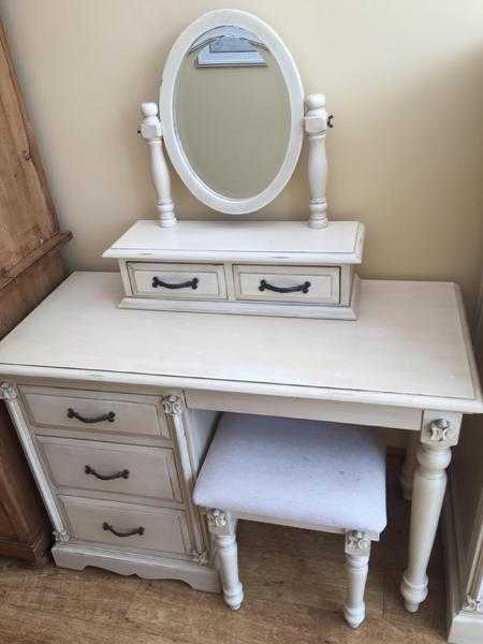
For the log: distance between the mirror glass at x=233, y=112 and point x=236, y=297? In m, please.
=> around 0.47 m
Estimate the true distance between the mirror frame at x=170, y=116 and the small drawer unit at x=243, y=267. In m, please.
=> around 0.44 m
Please report the distance between the lens and the mirror frame at x=170, y=116. In m, please.
=> around 2.20 m
